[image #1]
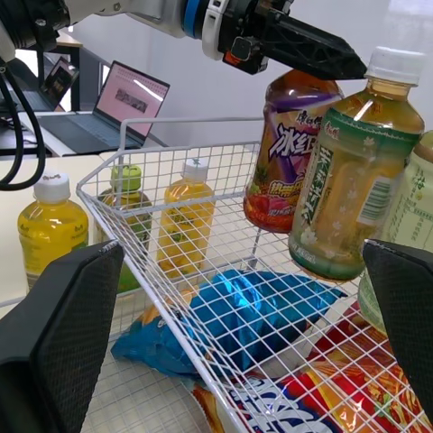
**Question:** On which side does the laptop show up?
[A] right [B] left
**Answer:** B

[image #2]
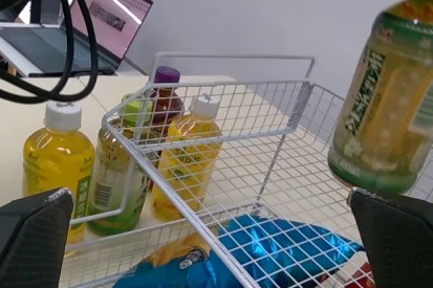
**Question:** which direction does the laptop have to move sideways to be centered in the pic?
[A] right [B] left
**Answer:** A

